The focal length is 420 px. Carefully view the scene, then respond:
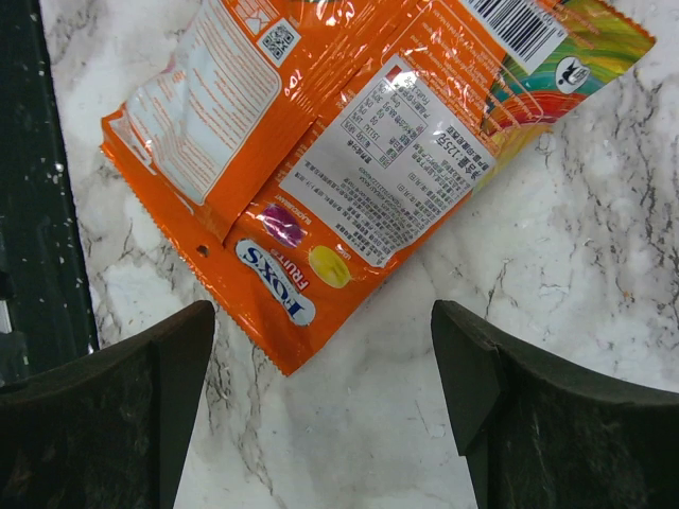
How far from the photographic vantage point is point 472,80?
127 mm

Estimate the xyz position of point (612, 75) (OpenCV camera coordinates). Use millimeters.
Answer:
(84, -56, 128)

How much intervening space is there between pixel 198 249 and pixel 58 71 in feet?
0.358

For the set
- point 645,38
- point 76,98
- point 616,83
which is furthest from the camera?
point 76,98

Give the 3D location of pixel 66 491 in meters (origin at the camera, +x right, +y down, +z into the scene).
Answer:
(-0.046, 0.039, 0.069)

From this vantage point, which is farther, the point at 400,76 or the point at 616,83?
the point at 616,83

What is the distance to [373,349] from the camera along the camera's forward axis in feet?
0.608

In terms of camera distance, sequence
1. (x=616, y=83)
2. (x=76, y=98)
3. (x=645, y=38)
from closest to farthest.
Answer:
(x=645, y=38), (x=616, y=83), (x=76, y=98)

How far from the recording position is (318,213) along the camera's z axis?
153 mm

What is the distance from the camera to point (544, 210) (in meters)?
0.166

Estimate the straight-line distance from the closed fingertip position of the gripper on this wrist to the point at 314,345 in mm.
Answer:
32

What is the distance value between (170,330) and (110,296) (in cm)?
11.6

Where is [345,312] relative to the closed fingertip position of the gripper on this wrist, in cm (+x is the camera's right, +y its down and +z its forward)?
(0.8, 0.4, 1.8)

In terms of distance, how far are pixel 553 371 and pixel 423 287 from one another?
0.097 meters

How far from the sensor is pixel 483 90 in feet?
0.418

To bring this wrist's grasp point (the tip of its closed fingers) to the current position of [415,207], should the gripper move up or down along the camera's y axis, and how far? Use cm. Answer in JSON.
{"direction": "up", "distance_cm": 3.5}

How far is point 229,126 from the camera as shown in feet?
0.473

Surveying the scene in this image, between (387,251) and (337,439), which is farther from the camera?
(337,439)

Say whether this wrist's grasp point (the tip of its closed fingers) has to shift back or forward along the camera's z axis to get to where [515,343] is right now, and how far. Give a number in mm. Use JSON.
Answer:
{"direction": "back", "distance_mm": 49}

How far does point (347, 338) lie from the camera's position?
0.187m

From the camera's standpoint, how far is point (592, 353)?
0.170 meters

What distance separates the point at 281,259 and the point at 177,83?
0.254 ft

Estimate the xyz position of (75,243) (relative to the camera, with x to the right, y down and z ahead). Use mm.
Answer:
(-132, -6, 205)

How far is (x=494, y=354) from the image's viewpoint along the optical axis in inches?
3.66

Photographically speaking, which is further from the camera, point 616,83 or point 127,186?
point 127,186

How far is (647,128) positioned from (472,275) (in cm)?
8.5

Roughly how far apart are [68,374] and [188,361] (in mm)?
42
